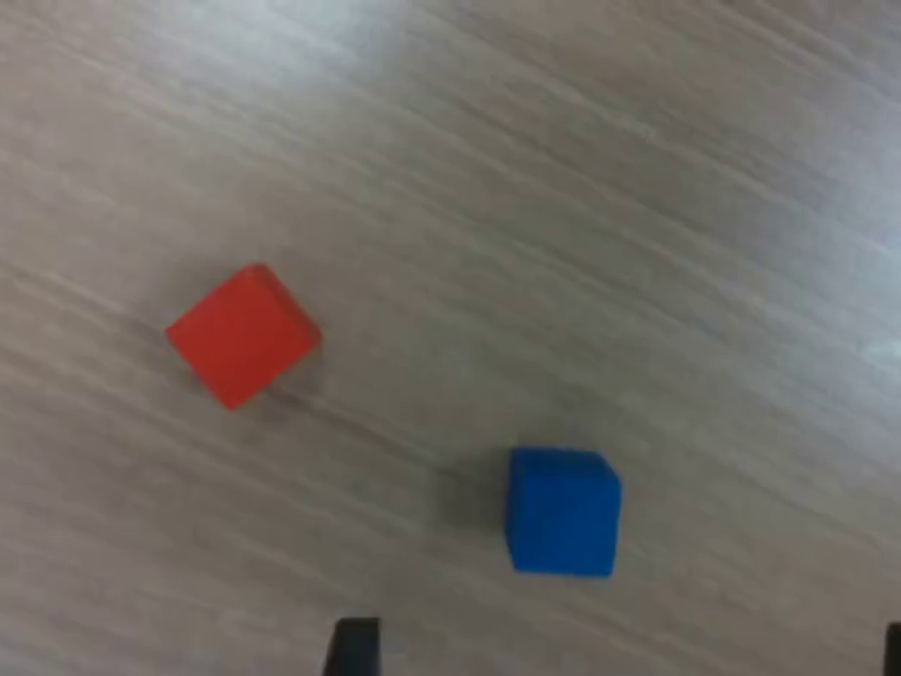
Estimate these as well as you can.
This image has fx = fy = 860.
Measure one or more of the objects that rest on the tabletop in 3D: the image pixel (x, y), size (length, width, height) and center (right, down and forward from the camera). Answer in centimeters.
blue cube: [563, 509], [2.6, 2.6, 2.9], [2.8, 4.4, 22.6] cm

